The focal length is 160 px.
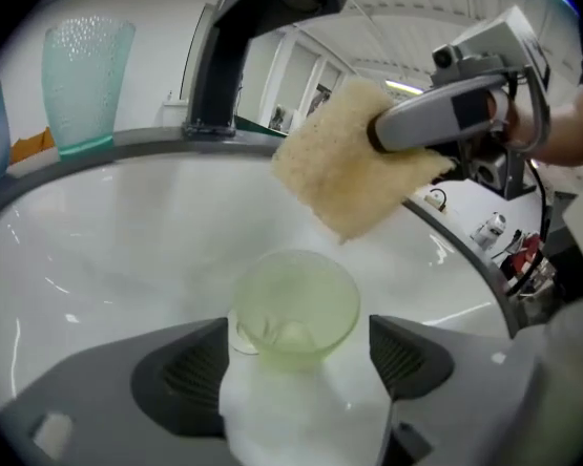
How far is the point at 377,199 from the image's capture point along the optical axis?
0.082 m

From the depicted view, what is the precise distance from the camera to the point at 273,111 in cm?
311.4

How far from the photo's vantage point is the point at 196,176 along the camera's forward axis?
0.128 meters

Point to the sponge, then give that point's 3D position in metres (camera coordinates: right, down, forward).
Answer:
[350,160], at (0.031, -0.040, 0.078)

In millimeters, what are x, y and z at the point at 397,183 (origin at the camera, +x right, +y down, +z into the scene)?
(60, -29, 78)

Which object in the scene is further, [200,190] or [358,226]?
[200,190]

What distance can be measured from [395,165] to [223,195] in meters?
0.133

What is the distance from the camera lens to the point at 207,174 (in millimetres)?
134

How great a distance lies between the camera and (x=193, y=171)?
128 mm

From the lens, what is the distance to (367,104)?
69mm

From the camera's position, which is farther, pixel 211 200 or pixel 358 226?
pixel 211 200

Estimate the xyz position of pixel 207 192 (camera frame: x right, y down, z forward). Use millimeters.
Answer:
(-73, -36, 128)

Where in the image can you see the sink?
(119, 239)

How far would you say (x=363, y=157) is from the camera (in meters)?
0.078

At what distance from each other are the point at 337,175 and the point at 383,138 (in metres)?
0.032

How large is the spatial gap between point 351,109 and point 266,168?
0.393 ft

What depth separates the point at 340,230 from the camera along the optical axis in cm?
9.2

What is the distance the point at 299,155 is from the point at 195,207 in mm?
93
